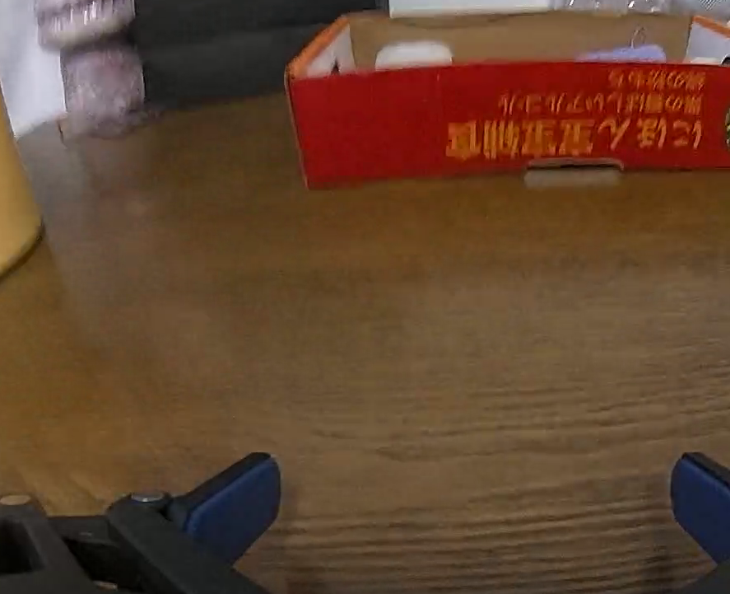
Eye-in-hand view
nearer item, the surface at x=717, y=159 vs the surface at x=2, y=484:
The surface at x=2, y=484
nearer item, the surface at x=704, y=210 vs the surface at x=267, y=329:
The surface at x=267, y=329
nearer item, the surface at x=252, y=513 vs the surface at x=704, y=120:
The surface at x=252, y=513
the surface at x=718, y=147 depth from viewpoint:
323 mm
